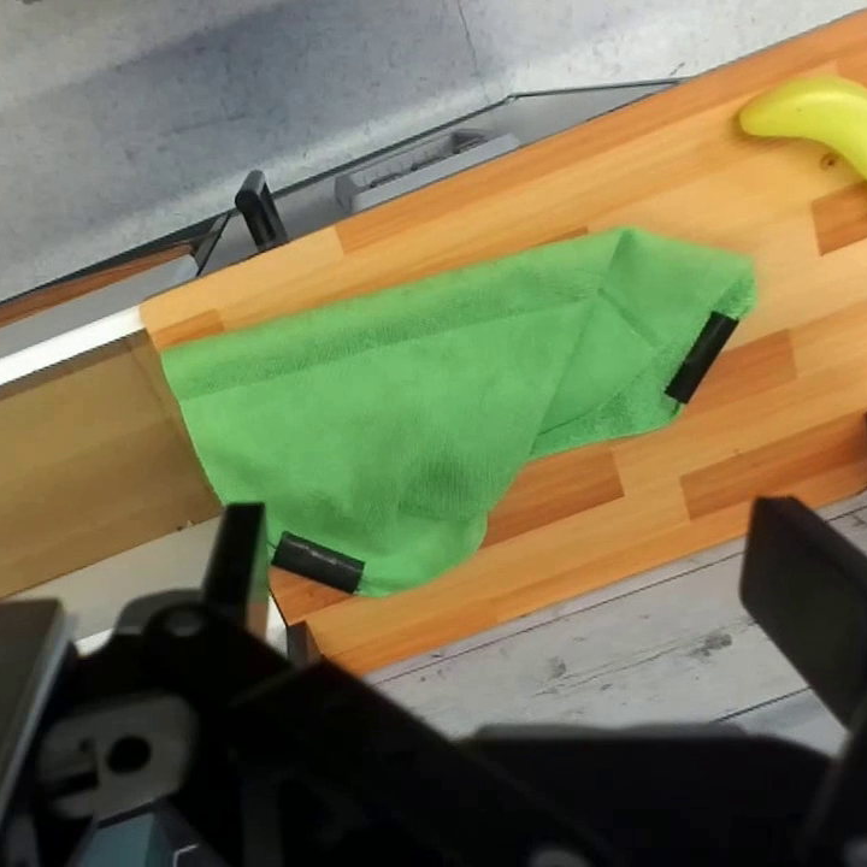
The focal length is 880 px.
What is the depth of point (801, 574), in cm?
14.2
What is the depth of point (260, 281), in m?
0.427
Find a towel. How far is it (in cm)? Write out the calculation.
Location: (411, 396)
Endpoints: (214, 489), (688, 359)
Span in the image = sqrt((688 - 214)**2 + (489 - 359)**2) = 492 px
Actual span ~ 24.3 cm
Distance = focal length * actual span / span in the image = 880 * 24.3 / 492 = 43.5 cm
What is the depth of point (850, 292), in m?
0.438
